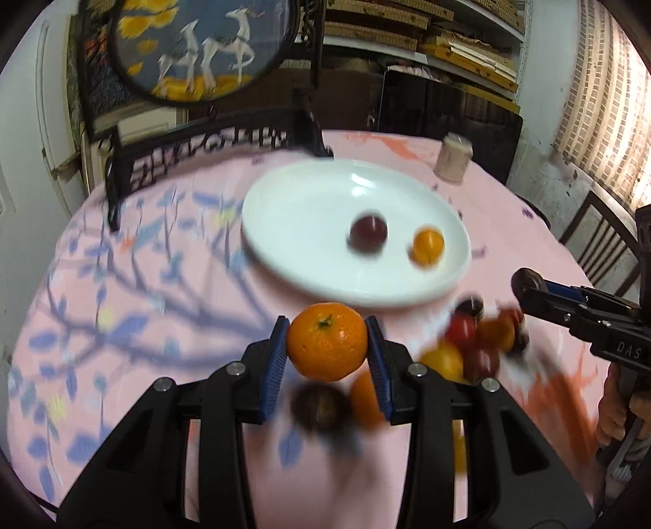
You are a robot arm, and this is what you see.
If the two were slid sideways, each keeping its distance from the camera, until they overlapped in the picture, which of the orange fruit located at (326, 337) or the dark fruit located at (367, 237) would be on top?
The orange fruit

In a y-up frame laid over the photo, is the y component of the offset vector from the orange fruit located at (326, 337) toward the dark fruit located at (367, 237) negative or positive?
Positive

Considering only the dark fruit located at (367, 237) and the orange fruit located at (326, 337), is the orange fruit located at (326, 337) in the foreground or the background?
The foreground

